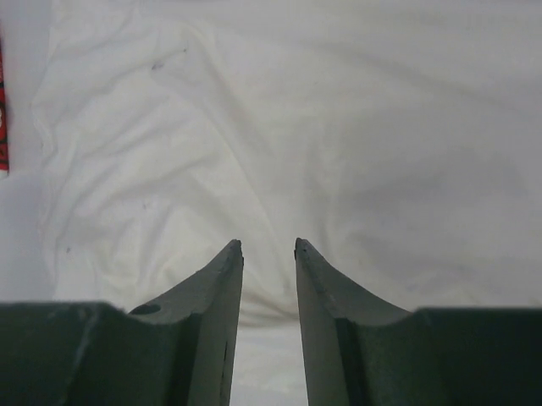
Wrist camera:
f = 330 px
Along the camera's viewing axis, point (425, 358) is 3.1cm out.
Measured in 3D, the distance from point (377, 178) to point (511, 266) is 9.8cm.
The estimated depth of point (511, 266) from the camera is 19.9cm.
